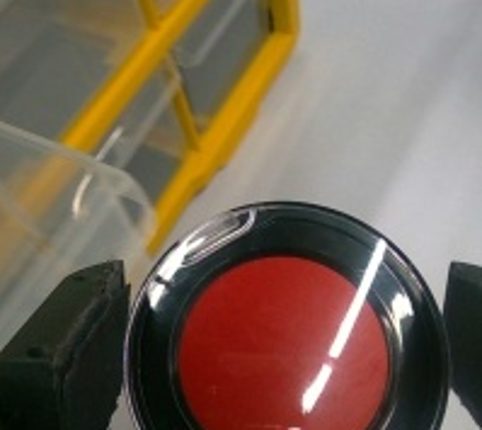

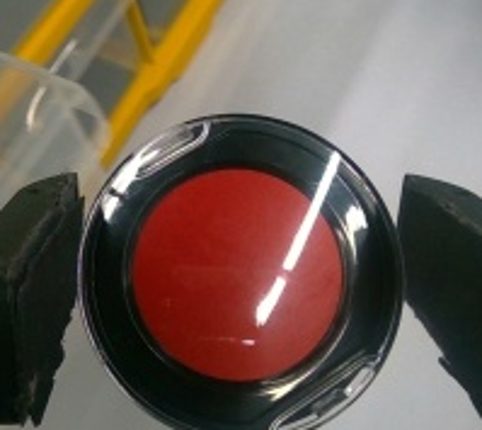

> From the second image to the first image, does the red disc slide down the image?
yes
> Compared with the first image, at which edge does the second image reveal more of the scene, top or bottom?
bottom
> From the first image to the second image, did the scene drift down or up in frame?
up
